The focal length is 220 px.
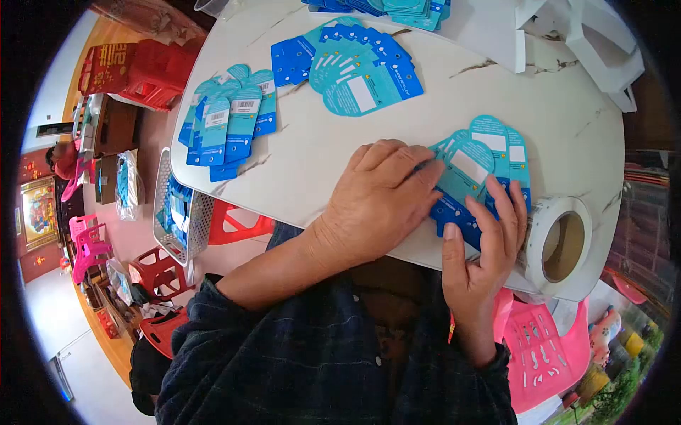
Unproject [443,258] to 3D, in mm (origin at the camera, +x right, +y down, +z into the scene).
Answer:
(88, 40, 189)

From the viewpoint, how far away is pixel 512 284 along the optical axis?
0.719 ft

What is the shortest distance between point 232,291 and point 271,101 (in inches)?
9.19

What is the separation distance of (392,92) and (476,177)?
126 mm

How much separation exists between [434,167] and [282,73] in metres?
0.205

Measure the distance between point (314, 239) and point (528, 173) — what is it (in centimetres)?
23.8

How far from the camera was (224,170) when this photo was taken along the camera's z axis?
24.1 cm

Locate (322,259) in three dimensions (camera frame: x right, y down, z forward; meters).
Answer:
(-0.025, 0.039, 0.198)

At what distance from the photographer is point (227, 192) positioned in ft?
0.832

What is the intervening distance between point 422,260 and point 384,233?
77mm

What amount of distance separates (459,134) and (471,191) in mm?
62

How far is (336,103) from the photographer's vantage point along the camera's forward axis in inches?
8.35

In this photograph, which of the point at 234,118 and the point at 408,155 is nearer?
the point at 408,155

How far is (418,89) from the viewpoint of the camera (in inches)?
7.81

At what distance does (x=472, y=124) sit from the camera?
0.634ft

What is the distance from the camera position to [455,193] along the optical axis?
20.5 centimetres

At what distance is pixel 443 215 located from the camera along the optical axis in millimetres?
211

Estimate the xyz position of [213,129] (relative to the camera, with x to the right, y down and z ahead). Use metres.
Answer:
(-0.179, -0.114, 0.227)

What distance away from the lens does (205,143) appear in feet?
0.760
